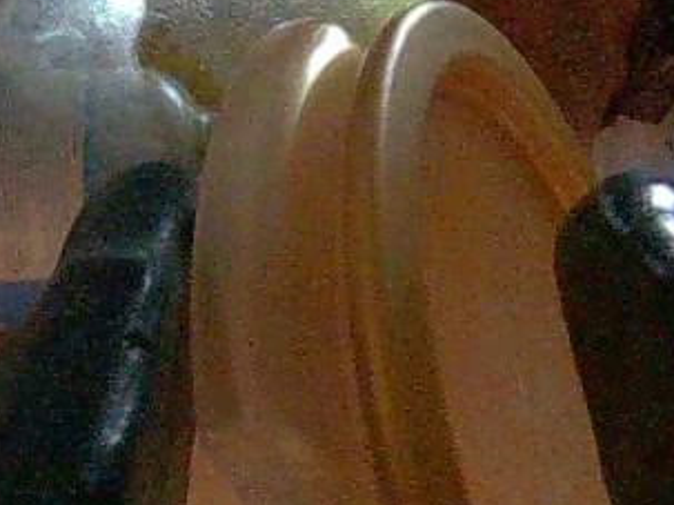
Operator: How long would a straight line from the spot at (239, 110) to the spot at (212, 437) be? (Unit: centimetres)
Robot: Roughly 3.8 centimetres in a straight line.
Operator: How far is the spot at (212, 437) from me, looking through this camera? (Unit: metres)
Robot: Roughly 0.084 metres from the viewpoint.
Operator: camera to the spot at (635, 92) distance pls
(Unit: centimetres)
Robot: About 23.2 centimetres.
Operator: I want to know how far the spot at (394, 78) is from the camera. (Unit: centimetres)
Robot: Estimated at 10.6 centimetres.
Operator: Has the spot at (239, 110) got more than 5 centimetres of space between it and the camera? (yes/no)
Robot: Yes.
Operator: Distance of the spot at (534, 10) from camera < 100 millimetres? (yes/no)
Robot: No.
